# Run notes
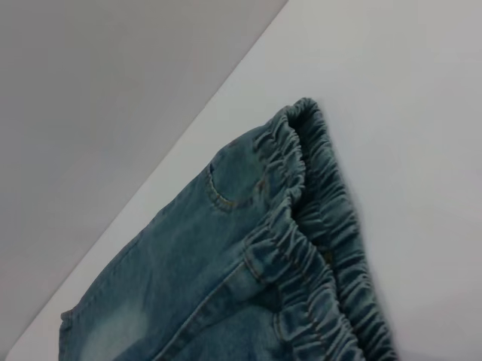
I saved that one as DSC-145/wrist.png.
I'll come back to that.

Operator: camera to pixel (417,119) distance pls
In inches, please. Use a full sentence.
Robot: Pixel (417,119) sits 10.0 inches from the camera.
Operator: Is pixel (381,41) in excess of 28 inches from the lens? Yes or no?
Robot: no
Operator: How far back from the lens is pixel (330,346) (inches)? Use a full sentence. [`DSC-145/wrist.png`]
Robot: The estimated depth of pixel (330,346) from the camera is 8.9 inches.
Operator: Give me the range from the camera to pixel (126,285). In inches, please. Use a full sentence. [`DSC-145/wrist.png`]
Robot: The z-distance from the camera to pixel (126,285) is 19.8 inches.
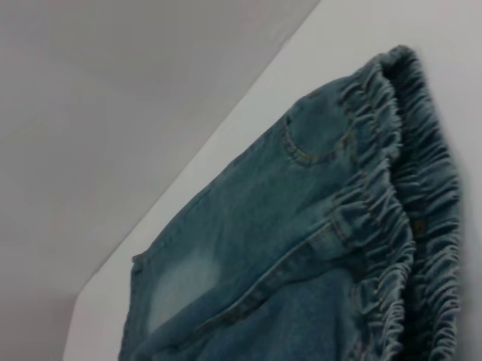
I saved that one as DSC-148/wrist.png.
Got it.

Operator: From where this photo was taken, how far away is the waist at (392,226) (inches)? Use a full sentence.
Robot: The waist at (392,226) sits 9.6 inches from the camera.
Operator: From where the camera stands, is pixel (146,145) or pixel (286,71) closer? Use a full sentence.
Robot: In this photo, of pixel (146,145) and pixel (286,71), the one closer to the camera is pixel (286,71).
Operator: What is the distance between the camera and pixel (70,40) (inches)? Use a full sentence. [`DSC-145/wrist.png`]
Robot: The estimated depth of pixel (70,40) from the camera is 17.5 inches.
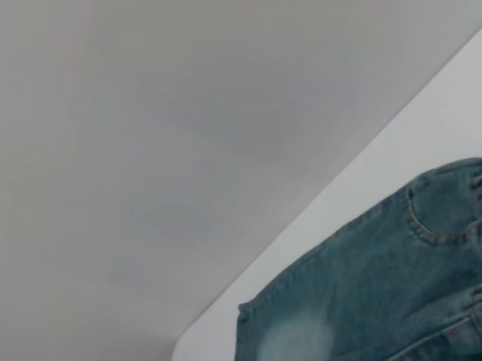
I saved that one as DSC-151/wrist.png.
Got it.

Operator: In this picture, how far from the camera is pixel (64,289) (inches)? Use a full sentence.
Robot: Pixel (64,289) has a depth from the camera of 34.1 inches.
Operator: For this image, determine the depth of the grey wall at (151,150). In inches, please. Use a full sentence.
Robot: The distance from the camera to the grey wall at (151,150) is 22.8 inches.
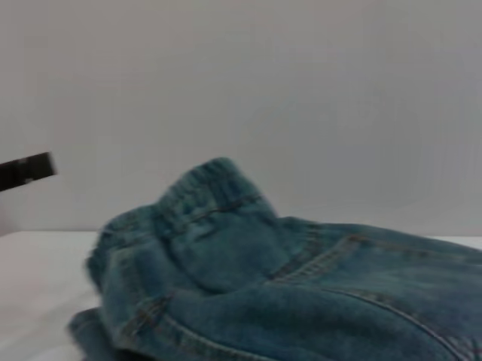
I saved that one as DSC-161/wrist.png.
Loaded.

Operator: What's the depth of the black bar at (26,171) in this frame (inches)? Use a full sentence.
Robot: The picture puts the black bar at (26,171) at a depth of 12.5 inches.
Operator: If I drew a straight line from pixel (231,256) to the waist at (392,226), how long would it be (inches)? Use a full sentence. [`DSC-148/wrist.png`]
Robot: The distance separating pixel (231,256) and the waist at (392,226) is roughly 8.2 inches.
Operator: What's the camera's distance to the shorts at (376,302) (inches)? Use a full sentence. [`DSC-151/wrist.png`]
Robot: Relative to the camera, the shorts at (376,302) sit at a depth of 15.8 inches.
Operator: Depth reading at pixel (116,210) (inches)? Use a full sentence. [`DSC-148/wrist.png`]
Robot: Relative to the camera, pixel (116,210) sits at a depth of 28.8 inches.
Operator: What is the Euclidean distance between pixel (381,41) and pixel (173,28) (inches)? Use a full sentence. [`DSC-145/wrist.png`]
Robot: The direct distance between pixel (381,41) and pixel (173,28) works out to 8.9 inches.
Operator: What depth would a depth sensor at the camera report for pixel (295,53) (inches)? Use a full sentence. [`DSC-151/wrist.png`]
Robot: Looking through the camera, pixel (295,53) is about 18.1 inches away.
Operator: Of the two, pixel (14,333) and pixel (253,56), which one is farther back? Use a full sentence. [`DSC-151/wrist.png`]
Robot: Ranking pixel (14,333) and pixel (253,56) by depth, the farther comes out as pixel (14,333).
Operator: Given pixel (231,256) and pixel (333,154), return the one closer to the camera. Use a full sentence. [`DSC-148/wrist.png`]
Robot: Depth-wise, of pixel (231,256) and pixel (333,154), the nearer is pixel (333,154).
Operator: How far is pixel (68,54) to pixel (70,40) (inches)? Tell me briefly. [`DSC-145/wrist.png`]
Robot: Straight-line distance, pixel (68,54) to pixel (70,40): 0.6 inches.
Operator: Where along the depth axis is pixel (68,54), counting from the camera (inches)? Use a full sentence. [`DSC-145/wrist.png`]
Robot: Pixel (68,54) has a depth from the camera of 17.9 inches.
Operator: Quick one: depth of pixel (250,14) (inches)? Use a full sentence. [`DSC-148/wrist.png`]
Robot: Pixel (250,14) has a depth from the camera of 18.0 inches.
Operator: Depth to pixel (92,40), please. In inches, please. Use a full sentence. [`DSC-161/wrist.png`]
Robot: The estimated depth of pixel (92,40) from the camera is 20.7 inches.
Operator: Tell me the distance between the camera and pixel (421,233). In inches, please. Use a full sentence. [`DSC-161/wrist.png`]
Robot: Pixel (421,233) sits 16.3 inches from the camera.
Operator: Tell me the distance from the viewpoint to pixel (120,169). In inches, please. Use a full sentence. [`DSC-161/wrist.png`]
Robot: Pixel (120,169) lies at roughly 22.9 inches from the camera.
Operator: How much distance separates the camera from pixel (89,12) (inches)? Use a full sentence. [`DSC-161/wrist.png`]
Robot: The distance between the camera and pixel (89,12) comes out to 20.2 inches.
